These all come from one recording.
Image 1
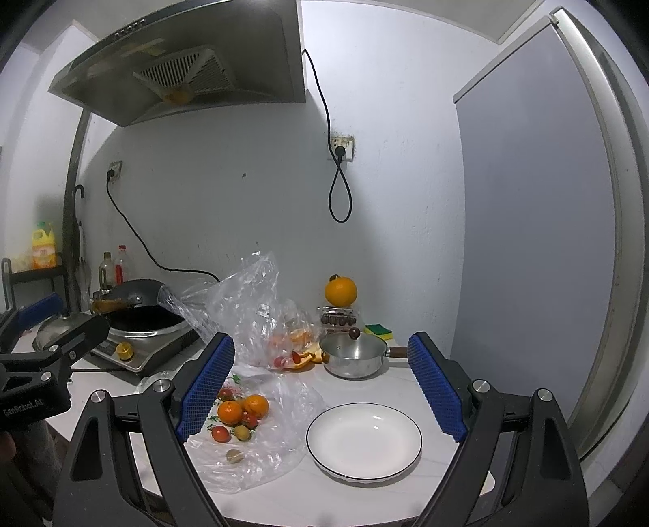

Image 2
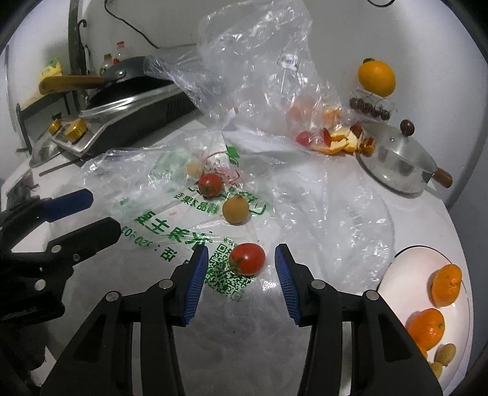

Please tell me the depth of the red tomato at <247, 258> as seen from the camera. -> 13.2 cm
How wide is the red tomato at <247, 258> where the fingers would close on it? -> 2.8 cm
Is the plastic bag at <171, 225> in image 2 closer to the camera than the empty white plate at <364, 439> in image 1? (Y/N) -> Y
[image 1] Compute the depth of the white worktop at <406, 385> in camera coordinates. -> 49.7 cm
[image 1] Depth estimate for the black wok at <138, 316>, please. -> 53.0 cm
